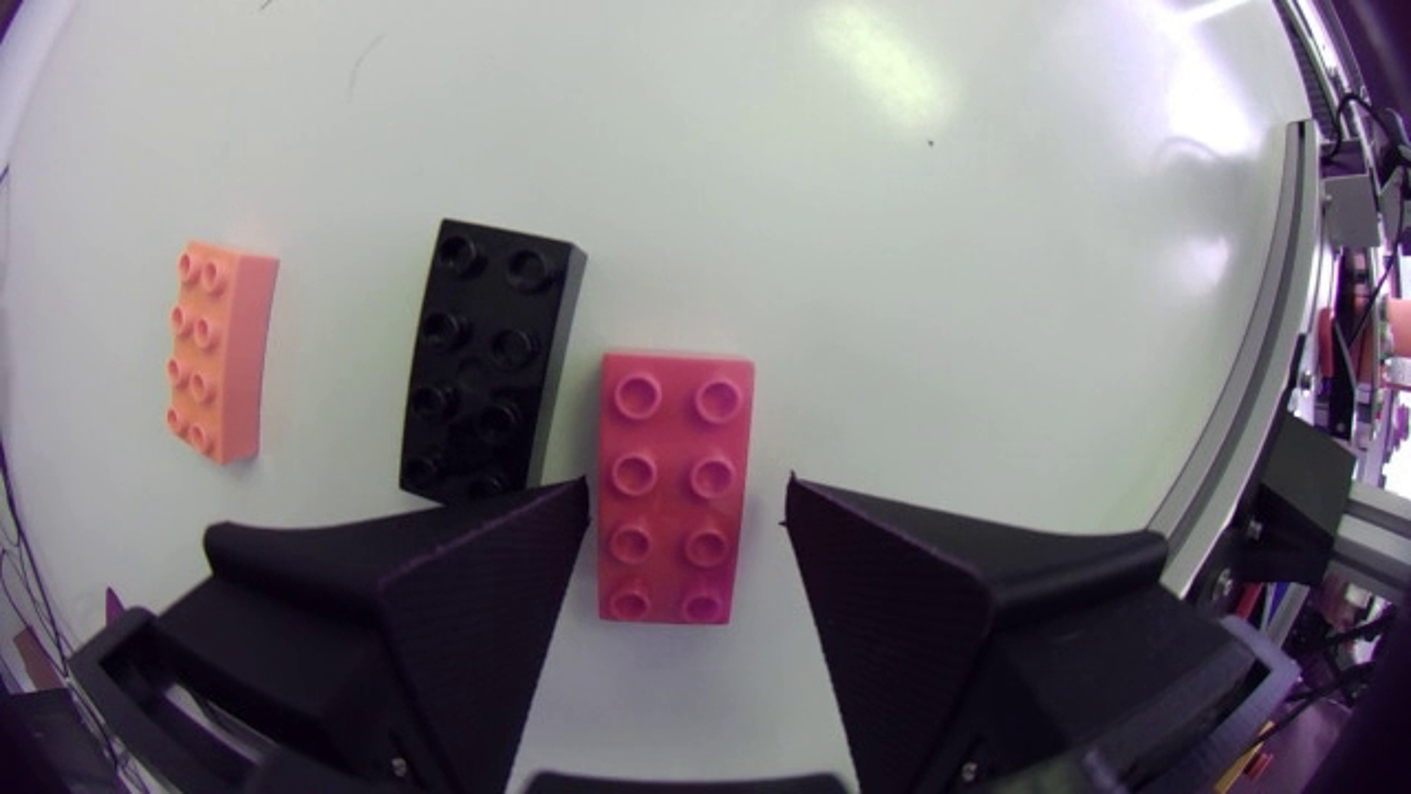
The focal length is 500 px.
**Judging by the image, how wide do you think the red brick seen at <677, 442> is?**
about 3.5 cm

**How far does the red brick seen at <677, 442> lie from the point of view of this shot?**
about 11.5 cm

**How far does the black brick seen at <490, 360> lie from the point of view of this shot?**
about 9.7 cm

